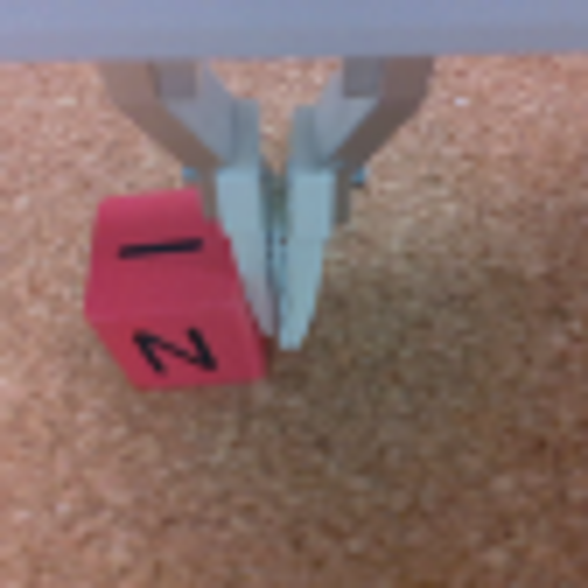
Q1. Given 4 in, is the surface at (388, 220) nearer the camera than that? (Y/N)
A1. N

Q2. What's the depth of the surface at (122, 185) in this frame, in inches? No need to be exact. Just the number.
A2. 9

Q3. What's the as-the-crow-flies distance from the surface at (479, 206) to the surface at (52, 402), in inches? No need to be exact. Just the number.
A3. 5

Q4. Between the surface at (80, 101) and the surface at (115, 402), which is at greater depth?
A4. surface at (80, 101)

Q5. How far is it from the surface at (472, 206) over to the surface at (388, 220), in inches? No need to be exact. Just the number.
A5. 1

